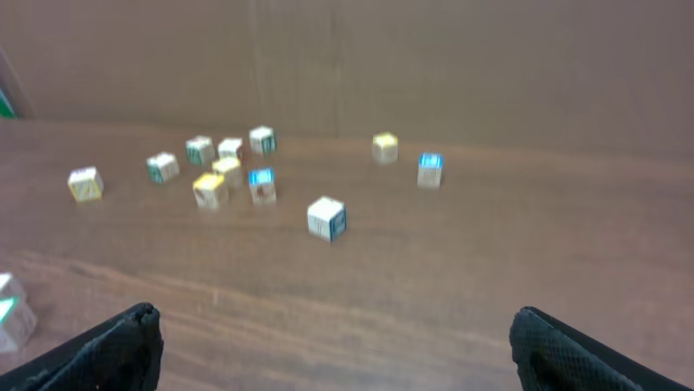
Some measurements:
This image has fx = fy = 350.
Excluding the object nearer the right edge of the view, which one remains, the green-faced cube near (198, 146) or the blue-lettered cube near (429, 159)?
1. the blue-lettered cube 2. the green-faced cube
2
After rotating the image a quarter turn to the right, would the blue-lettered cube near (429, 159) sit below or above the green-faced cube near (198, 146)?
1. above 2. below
2
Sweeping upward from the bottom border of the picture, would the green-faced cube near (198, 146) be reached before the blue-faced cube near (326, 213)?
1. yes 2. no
2
